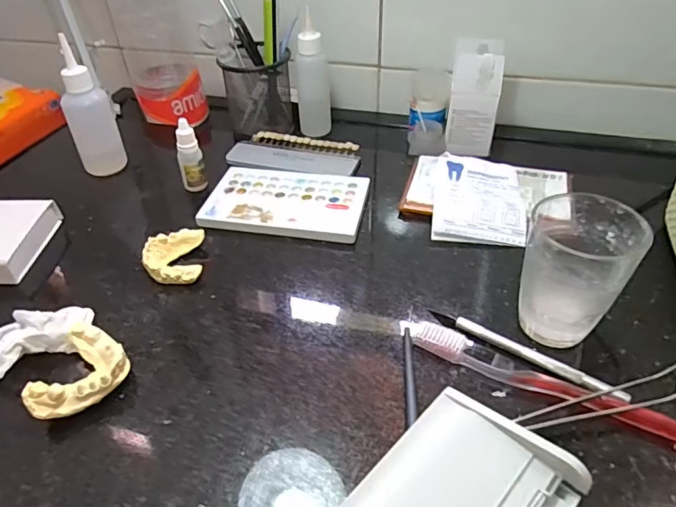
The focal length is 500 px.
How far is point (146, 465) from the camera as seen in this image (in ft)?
0.988

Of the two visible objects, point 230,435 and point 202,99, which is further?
point 202,99

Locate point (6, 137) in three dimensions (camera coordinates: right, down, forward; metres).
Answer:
(-0.479, -0.167, 0.699)

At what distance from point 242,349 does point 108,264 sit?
0.568ft

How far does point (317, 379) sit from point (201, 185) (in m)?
0.274

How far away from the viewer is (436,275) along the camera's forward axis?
0.424m

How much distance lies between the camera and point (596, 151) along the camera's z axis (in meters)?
0.626

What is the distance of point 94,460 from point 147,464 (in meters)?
0.034

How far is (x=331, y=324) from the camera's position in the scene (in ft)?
1.260

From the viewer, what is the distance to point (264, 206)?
19.06 inches

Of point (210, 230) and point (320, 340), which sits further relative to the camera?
point (210, 230)

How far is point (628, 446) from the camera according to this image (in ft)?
1.019

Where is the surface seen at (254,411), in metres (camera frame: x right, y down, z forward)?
(-0.056, 0.104, 0.330)

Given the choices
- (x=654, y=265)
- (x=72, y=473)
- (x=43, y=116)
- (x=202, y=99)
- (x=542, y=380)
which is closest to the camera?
(x=72, y=473)

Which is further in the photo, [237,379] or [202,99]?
[202,99]

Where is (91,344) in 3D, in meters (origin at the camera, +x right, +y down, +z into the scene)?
(-0.179, 0.066, 0.355)

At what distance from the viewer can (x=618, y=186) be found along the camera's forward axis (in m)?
0.623

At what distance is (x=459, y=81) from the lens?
1.818 feet

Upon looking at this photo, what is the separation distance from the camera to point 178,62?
0.648m

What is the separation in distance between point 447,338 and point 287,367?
0.116 metres

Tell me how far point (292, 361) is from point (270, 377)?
20 mm

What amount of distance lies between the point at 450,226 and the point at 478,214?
0.029 m

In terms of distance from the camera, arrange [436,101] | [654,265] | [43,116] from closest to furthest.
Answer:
[654,265] < [436,101] < [43,116]
